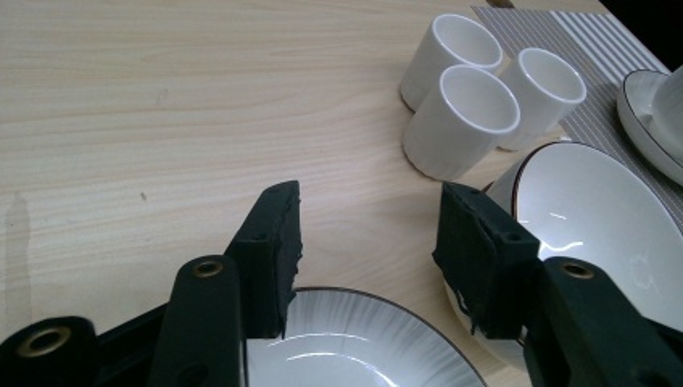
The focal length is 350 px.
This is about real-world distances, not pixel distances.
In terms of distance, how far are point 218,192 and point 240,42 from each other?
0.148 meters

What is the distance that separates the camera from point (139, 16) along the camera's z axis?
28.2 cm

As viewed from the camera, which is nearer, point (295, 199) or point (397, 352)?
point (295, 199)

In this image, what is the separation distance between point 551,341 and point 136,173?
229mm

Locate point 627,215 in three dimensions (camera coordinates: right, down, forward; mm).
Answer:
(162, 12, 196)

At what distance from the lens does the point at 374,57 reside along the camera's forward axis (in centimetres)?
33.9

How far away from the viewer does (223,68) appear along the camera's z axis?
0.279m

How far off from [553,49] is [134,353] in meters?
0.547

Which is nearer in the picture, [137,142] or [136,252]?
[136,252]

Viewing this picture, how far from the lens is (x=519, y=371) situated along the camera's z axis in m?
0.221

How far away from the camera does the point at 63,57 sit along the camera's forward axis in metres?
0.244

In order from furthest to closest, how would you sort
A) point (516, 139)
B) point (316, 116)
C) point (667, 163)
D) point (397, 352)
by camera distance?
point (667, 163)
point (516, 139)
point (316, 116)
point (397, 352)

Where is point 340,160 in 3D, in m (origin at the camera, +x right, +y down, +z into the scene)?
(0.000, -0.025, 0.266)

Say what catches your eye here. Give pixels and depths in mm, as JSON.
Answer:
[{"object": "ribbed white plate", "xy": [363, 345], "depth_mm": 184}]

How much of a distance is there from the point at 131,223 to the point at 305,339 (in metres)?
0.120

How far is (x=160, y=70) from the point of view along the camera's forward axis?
0.856 feet

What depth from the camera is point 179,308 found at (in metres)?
0.060

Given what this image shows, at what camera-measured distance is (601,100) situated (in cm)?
41.9
